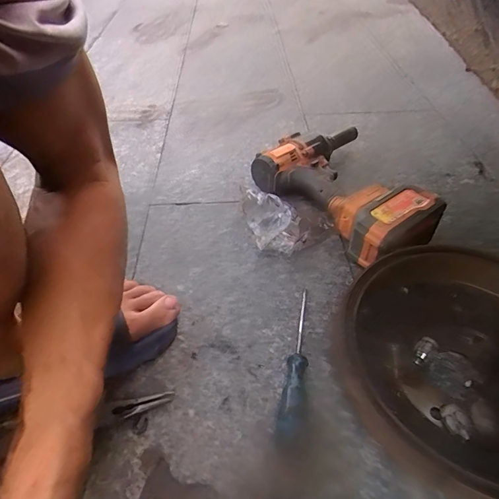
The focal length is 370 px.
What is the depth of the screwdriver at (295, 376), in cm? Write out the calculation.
Edge pixels: (306, 291), (284, 448)
Physical span across the line of sight ≈ 17.6 cm
Apparent span = √((306 - 284)² + (448 - 291)²) = 159 px
Distance from the camera = focal length · physical span / apparent span = 370 · 17.6 / 159 = 41.0 cm
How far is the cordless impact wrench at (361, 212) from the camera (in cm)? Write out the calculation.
Edge pixels: (286, 137), (424, 244)
Physical span across the line of sight ≈ 27.1 cm
Apparent span = √((424 - 286)² + (244 - 137)²) = 175 px
Distance from the camera = focal length · physical span / apparent span = 370 · 27.1 / 175 = 57.3 cm
